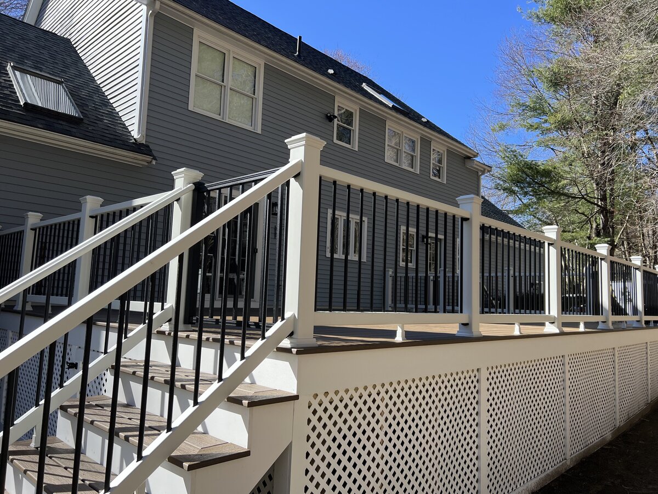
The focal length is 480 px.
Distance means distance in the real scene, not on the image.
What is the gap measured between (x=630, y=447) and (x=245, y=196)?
5.95m

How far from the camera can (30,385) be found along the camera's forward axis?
4660 mm

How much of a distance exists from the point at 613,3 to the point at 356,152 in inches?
262

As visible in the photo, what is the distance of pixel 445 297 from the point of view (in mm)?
4023

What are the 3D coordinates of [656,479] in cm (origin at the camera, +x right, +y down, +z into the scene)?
(321, 228, 470)

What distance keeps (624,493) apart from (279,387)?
3.78 m

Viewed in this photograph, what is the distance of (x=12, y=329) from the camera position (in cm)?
546

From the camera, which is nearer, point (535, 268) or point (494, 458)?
point (494, 458)

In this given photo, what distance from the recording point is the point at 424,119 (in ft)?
47.6

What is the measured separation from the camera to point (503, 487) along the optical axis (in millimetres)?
3918

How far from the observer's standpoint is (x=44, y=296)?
18.1 ft

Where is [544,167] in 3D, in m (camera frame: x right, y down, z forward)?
(7.48, -2.77, 16.64)

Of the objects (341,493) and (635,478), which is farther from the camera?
(635,478)

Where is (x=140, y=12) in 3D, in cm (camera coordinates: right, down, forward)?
(-319, -397, 812)

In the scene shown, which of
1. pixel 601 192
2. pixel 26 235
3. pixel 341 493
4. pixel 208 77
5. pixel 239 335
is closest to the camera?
pixel 341 493

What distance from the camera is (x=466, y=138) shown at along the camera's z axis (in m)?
21.8

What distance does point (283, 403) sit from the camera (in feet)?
7.75

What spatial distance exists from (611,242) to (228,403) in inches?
661

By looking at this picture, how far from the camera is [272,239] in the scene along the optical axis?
30.3ft

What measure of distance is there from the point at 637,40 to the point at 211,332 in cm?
1078

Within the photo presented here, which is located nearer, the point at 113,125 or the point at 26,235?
the point at 26,235

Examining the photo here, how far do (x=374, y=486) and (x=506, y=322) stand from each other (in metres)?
2.00

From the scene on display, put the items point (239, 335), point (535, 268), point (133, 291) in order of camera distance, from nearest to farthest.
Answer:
point (239, 335) → point (535, 268) → point (133, 291)
